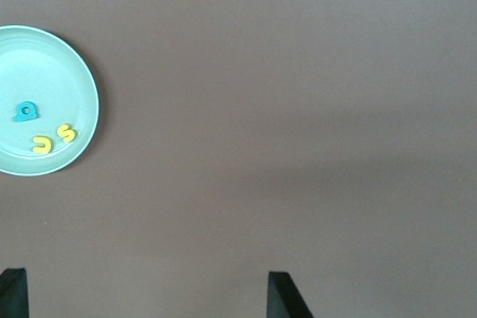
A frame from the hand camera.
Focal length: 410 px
In the end effector frame, the vertical misalignment between the approach axis and the blue plate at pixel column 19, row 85 is 77 millimeters up.
Along the gripper's pointing direction, the blue plate lies ahead of the fingertips by 394 millimeters.
To grasp the blue plate, the jaws have to slide left.
